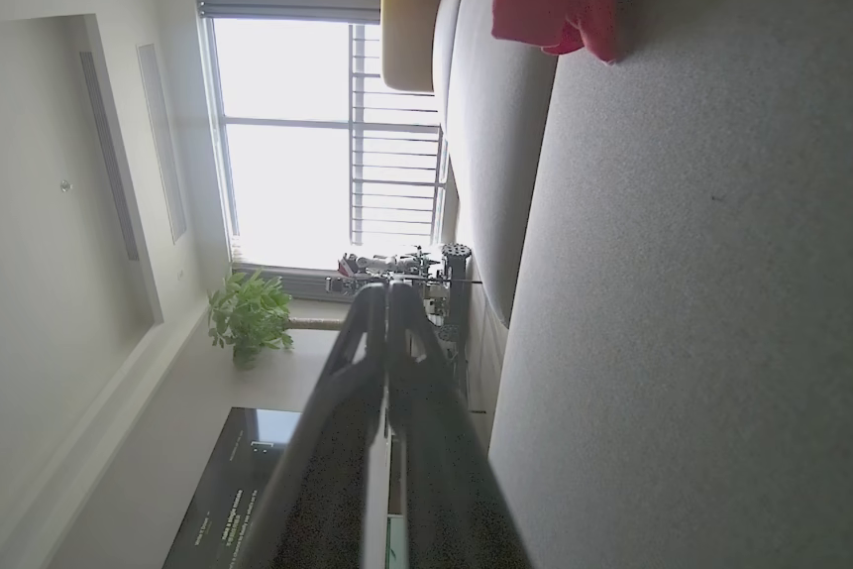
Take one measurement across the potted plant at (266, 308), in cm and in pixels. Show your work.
True size ≈ 69.0 cm
Edges: (251, 273), (283, 348)
Size in pixels = √((283 - 251)² + (348 - 273)²) = 82 px
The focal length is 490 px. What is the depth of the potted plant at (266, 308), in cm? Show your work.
Depth = focal length · true size / size in pixels = 490 · 69.0 / 82 = 412.3 cm
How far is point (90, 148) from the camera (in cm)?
305.6
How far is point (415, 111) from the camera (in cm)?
411.9
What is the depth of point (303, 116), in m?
4.194
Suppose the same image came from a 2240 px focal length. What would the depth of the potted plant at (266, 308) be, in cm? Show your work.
Depth = focal length · true size / size in pixels = 2240 · 69.0 / 82 = 1884.9 cm
